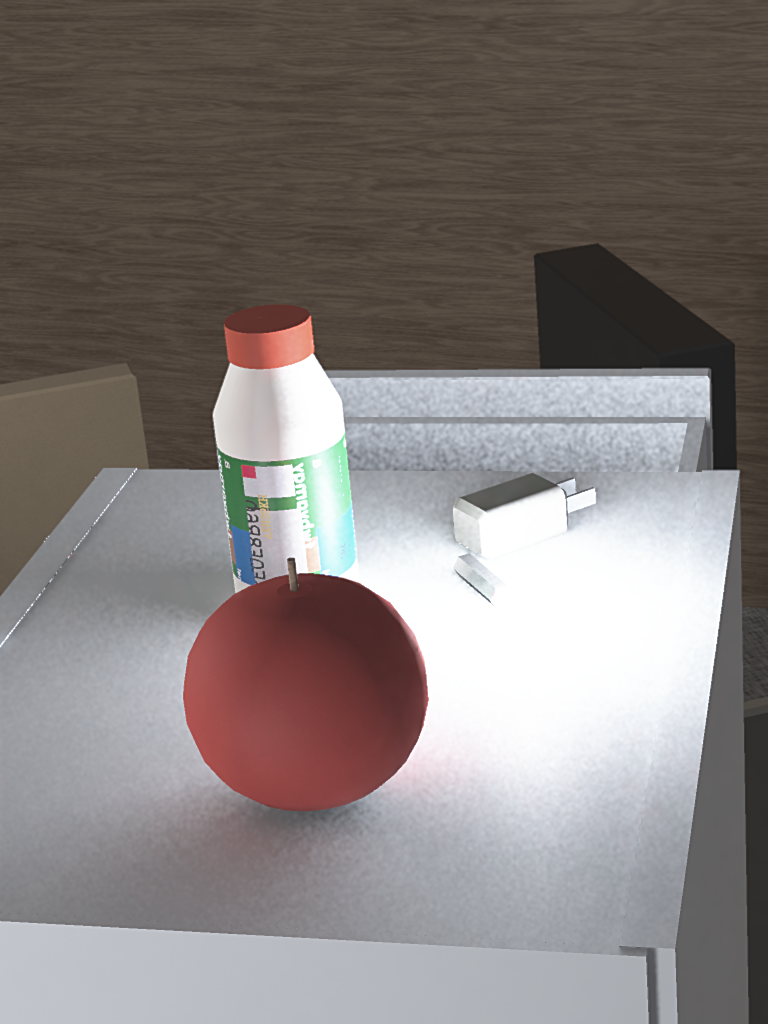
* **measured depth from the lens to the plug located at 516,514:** 79 centimetres
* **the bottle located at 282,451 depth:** 73 centimetres
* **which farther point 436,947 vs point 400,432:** Point 400,432
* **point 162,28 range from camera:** 397 centimetres
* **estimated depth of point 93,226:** 421 centimetres
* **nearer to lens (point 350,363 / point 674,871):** Point 674,871
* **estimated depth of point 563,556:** 79 centimetres
